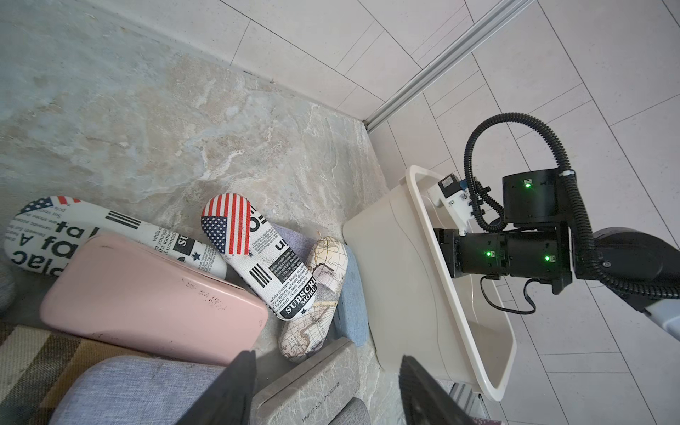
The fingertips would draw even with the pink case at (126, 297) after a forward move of 7.8 cm.
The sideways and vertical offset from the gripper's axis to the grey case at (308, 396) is 2.3 cm to the left and 17.4 cm down.
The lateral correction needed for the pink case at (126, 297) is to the left.
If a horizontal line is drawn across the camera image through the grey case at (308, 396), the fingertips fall above it.
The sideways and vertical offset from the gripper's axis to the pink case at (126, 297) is 15.9 cm to the left and 4.3 cm down.
